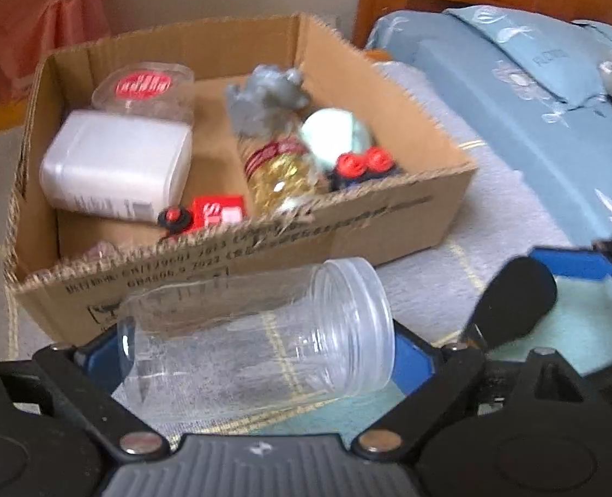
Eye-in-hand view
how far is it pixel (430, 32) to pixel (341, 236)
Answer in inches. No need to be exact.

33 inches.

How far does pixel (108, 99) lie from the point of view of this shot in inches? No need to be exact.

10 inches.

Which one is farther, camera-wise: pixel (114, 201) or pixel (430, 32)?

Pixel (430, 32).

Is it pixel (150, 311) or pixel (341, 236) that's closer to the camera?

Pixel (150, 311).

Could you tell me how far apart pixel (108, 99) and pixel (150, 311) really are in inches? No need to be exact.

8 inches.

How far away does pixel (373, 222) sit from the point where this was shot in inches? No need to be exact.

8 inches.

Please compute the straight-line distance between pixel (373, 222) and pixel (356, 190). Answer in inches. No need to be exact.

1 inch.

